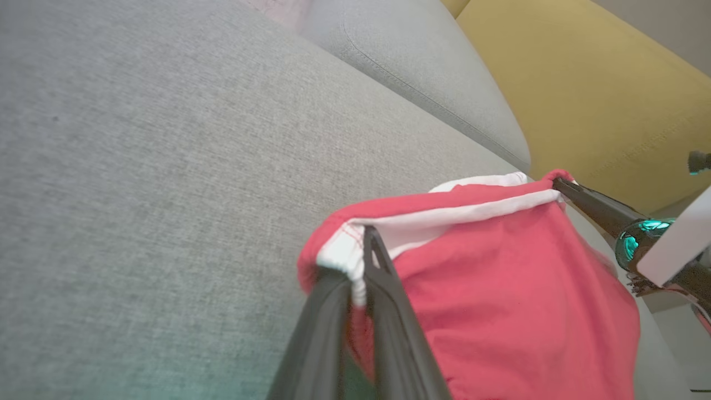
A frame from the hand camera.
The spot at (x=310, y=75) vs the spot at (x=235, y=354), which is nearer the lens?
Of the spot at (x=310, y=75) and the spot at (x=235, y=354), nearest the camera position is the spot at (x=235, y=354).
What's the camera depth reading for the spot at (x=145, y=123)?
The scene depth at the spot at (x=145, y=123) is 11.5 centimeters.
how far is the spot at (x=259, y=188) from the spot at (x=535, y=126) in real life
The straight-line distance between the spot at (x=535, y=126) and the spot at (x=259, y=188) is 84.3 centimeters.
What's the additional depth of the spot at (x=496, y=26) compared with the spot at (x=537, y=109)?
The distance from the camera to the spot at (x=496, y=26) minus the distance to the spot at (x=537, y=109) comes out to 26.9 centimeters.
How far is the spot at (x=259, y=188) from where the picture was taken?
From where the picture was taken, the spot at (x=259, y=188) is about 12.8 centimeters away.
